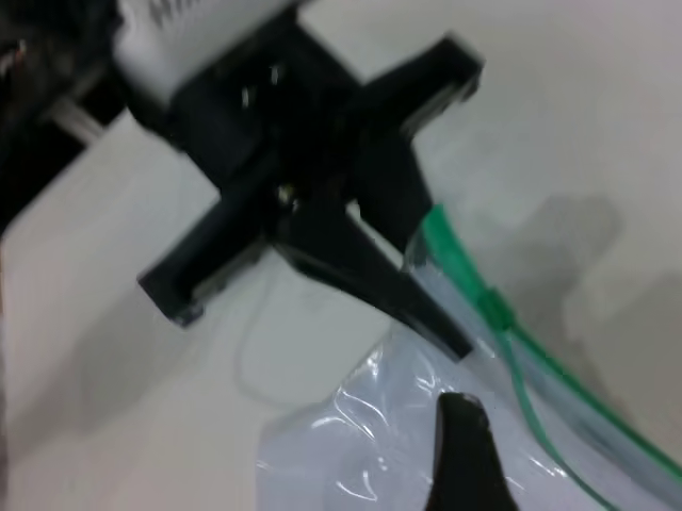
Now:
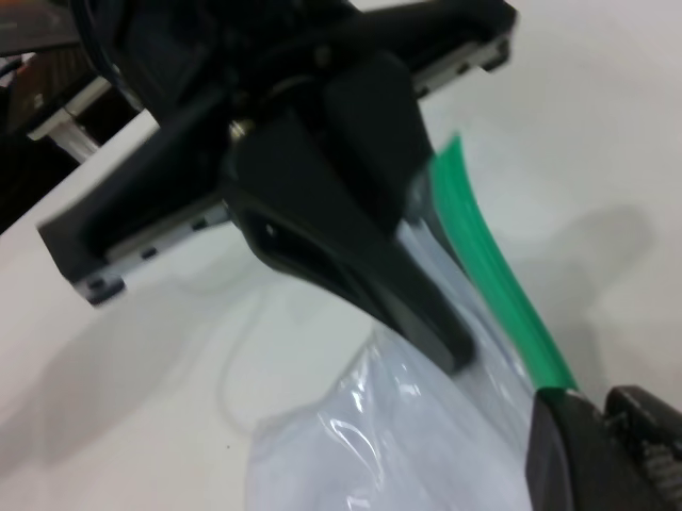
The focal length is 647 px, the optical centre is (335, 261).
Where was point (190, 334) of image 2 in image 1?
[204, 311]
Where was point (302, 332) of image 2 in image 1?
[307, 307]
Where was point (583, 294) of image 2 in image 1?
[553, 268]
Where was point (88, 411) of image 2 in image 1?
[116, 383]
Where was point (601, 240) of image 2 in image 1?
[570, 219]
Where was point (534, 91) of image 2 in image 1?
[512, 79]
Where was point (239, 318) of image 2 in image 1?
[249, 296]
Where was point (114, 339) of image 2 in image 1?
[134, 316]
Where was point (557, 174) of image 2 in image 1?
[532, 158]
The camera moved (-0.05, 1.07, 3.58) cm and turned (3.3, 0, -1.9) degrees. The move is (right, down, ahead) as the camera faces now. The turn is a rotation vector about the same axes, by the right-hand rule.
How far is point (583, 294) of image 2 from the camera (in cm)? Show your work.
Match in image 1: (553, 268)
Lens distortion: small
Without the rotation = (553, 268) rotated by (-3.3, 0, 1.9) degrees = (553, 313)
Shift in x = 553 - 583 = -30 px
Pixels from centre = 553 - 335 = 218 px
Depth = (focal length * move right - pixels from centre * move ahead) / shift = (647 * (-0.05) - 218 * 3.58) / (-30) = (-32.35 - 780.44) / (-30) = -812.79 / (-30) = 27.1 cm
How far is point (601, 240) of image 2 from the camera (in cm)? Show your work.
Match in image 1: (570, 219)
Lens distortion: small
Without the rotation = (570, 219) rotated by (-3.3, 0, 1.9) degrees = (570, 264)
Shift in x = 570 - 601 = -31 px
Pixels from centre = 570 - 335 = 235 px
Depth = (focal length * move right - pixels from centre * move ahead) / shift = (647 * (-0.05) - 235 * 3.58) / (-31) = (-32.35 - 841.3) / (-31) = -873.65 / (-31) = 28.2 cm
